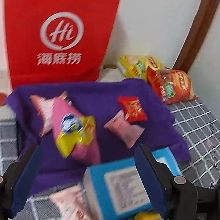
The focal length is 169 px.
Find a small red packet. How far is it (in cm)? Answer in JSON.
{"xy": [132, 109], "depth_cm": 38.7}
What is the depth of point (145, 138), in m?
0.351
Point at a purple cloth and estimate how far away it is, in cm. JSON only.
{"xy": [108, 102], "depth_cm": 40.6}
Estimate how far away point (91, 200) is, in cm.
21.7
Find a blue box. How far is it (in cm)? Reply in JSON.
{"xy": [119, 189], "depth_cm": 21.1}
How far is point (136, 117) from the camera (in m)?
0.379
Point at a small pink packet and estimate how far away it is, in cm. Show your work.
Location: (123, 129)
Endpoints: (112, 118), (137, 139)
Size in pixels = √((137 − 112)² + (139 − 118)²) = 33 px
Real size ≈ 6.9 cm
Distance from the camera = focal length × real size ÷ size in pixels = 169 × 6.9 ÷ 33 = 35.3 cm
